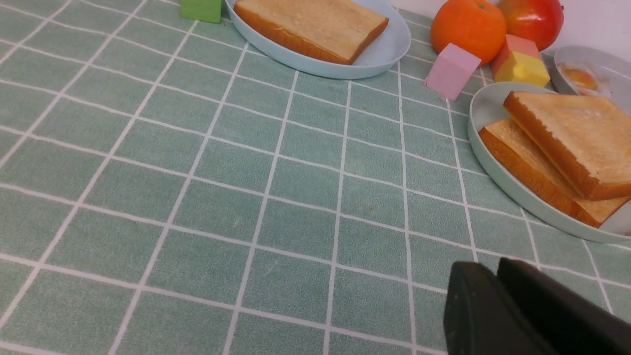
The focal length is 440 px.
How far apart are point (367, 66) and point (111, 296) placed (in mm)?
286

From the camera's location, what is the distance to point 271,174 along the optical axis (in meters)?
0.308

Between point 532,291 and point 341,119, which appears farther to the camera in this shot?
point 341,119

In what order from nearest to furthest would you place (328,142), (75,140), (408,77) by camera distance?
(75,140) < (328,142) < (408,77)

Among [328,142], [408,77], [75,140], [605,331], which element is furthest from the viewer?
[408,77]

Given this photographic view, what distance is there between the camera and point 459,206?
34.2 cm

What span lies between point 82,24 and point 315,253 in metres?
0.279

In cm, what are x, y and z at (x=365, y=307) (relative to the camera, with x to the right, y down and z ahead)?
(2.6, 7.1, 25.3)

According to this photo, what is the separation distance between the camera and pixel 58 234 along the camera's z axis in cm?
23.2

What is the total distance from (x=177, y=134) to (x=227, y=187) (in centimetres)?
5.8

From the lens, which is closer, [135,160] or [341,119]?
[135,160]

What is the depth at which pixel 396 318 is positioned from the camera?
0.254 meters

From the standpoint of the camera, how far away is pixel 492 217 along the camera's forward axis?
342 mm

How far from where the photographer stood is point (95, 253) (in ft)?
0.756

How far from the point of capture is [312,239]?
277mm

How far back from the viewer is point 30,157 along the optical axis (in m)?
0.262

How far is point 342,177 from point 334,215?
0.132ft

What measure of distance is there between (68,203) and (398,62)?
1.143ft

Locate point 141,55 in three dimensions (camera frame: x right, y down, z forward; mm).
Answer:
(-144, -103, 363)

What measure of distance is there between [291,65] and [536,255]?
256 millimetres

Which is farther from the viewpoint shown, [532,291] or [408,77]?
[408,77]

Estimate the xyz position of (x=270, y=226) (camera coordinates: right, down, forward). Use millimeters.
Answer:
(-30, 27, 276)

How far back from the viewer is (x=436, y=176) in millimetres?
361
